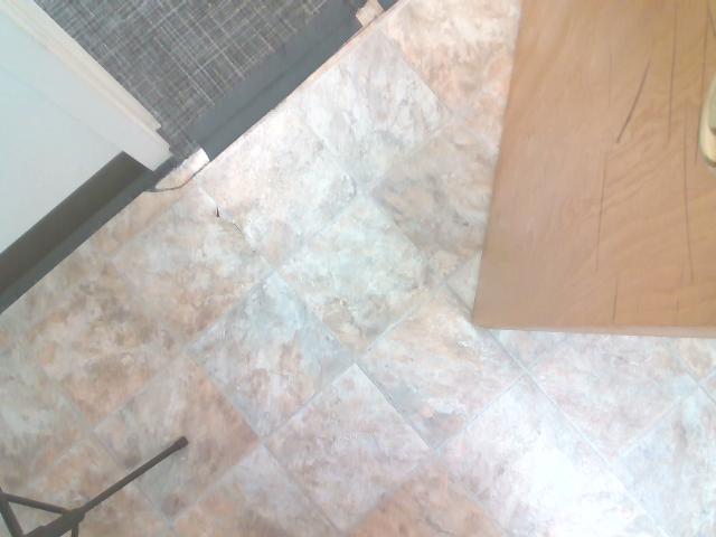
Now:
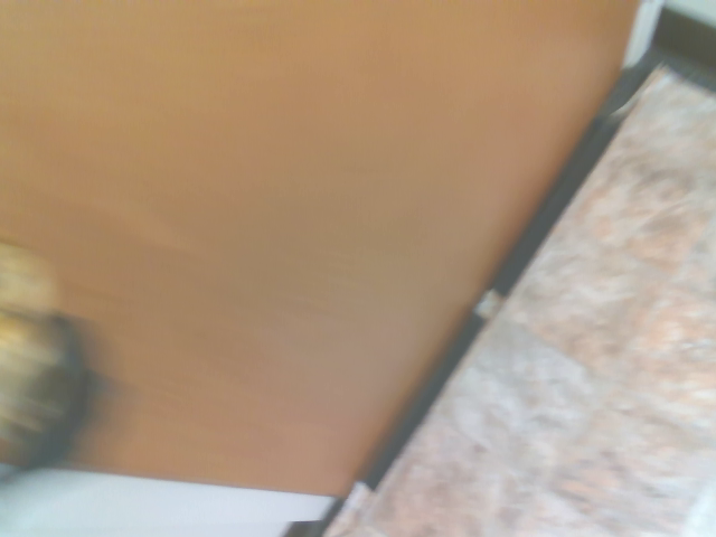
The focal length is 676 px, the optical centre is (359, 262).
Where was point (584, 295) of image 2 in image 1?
[462, 24]
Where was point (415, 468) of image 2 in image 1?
[257, 143]
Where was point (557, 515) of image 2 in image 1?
[371, 211]
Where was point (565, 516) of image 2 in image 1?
[377, 213]
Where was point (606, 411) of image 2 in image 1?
[444, 134]
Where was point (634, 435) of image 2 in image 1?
[460, 161]
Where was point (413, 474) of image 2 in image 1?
[253, 148]
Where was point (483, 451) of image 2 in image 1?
[324, 143]
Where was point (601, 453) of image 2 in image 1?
[426, 169]
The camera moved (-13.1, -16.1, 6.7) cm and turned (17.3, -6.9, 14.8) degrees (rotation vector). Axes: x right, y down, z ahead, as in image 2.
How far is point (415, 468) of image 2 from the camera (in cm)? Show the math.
Match in image 1: (257, 143)
Lens distortion: small
Corrected for the turn = (257, 143) rotated by (-17.3, 6.9, -14.8) degrees = (339, 366)
Disparity in y = 366 - 468 = -102 px
Pixels from centre = 366 - 262 = 104 px
Depth = (focal length * move down - pixels from centre * move ahead) / disparity = (676 * (-16.1) - 104 * 6.7) / (-102) = (-10883.6 - 696.8) / (-102) = -11580.4 / (-102) = 113.5 cm
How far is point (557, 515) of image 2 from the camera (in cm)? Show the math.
Match in image 1: (371, 211)
Lens distortion: small
Corrected for the turn = (371, 211) rotated by (-17.3, 6.9, -14.8) degrees = (467, 404)
Disparity in y = 404 - 515 = -111 px
Pixels from centre = 404 - 262 = 142 px
Depth = (focal length * move down - pixels from centre * move ahead) / disparity = (676 * (-16.1) - 142 * 6.7) / (-111) = (-10883.6 - 951.4) / (-111) = -11835 / (-111) = 106.6 cm
